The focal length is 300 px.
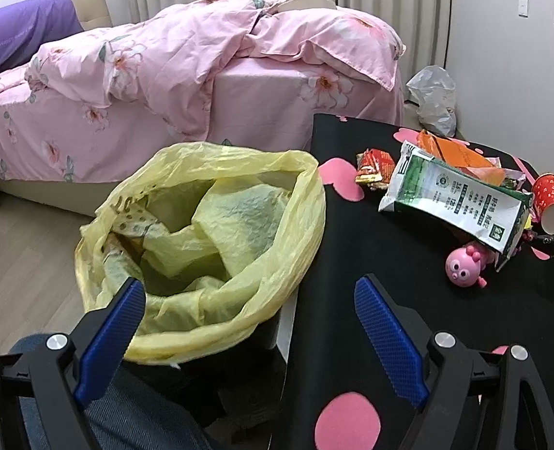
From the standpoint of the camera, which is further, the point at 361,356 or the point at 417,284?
the point at 417,284

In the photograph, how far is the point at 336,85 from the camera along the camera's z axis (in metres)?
0.522

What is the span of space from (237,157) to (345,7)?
209.1cm

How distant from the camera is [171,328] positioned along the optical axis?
0.234m

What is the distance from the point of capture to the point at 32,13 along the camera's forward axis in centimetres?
100.1

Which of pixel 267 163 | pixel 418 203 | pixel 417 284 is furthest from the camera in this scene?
pixel 267 163

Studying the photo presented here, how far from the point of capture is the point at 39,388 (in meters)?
0.045

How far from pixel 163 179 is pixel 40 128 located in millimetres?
823

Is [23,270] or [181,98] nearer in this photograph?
[181,98]

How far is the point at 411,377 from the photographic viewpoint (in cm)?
6.9

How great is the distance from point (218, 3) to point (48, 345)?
30.71 inches

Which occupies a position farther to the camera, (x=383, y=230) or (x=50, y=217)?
(x=50, y=217)

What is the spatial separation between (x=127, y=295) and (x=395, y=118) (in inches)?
24.51

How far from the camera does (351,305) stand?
228 mm

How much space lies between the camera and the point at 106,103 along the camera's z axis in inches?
21.72

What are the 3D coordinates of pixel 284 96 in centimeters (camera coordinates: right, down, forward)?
(1.8, -25.5, 55.6)

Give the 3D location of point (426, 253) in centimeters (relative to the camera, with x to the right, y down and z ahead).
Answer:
(15.3, 3.1, 27.7)

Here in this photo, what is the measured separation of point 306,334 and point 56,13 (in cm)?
229.7

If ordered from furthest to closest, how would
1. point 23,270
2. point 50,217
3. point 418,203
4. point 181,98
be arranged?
point 50,217 > point 23,270 > point 181,98 > point 418,203

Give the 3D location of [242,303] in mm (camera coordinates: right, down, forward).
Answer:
(-27, 64, 237)

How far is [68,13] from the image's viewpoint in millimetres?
1275

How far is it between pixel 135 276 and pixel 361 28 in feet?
1.805

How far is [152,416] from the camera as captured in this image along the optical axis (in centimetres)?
21.5
